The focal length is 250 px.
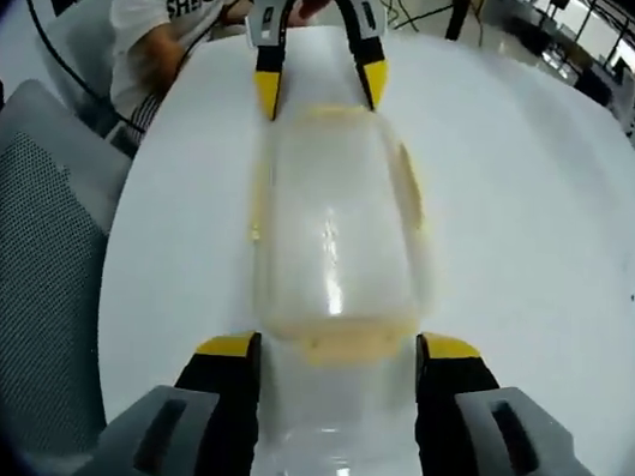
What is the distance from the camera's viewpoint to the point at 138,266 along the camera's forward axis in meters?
0.164

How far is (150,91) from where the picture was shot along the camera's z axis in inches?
16.53

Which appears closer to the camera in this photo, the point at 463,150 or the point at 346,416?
the point at 346,416

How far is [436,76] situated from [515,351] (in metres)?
0.320

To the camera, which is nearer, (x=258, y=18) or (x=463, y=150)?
(x=258, y=18)

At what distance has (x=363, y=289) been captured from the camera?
0.509 feet

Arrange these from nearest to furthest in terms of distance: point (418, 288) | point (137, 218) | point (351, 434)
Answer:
point (351, 434)
point (418, 288)
point (137, 218)

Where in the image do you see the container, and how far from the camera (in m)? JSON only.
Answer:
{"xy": [333, 232], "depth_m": 0.171}

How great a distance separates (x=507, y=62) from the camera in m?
0.306

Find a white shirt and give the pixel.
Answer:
[177, 5]

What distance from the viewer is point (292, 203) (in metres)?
0.180

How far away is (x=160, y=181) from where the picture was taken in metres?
0.195

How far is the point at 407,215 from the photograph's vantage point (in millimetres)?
174

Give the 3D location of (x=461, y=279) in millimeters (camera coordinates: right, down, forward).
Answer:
(99, 30, 154)

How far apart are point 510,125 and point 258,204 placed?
0.301 m

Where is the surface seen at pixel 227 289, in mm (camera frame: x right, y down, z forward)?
(-59, 34, 157)

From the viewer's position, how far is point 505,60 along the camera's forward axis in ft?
1.019

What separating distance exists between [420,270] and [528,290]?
0.101 metres

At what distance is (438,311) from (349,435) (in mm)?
98
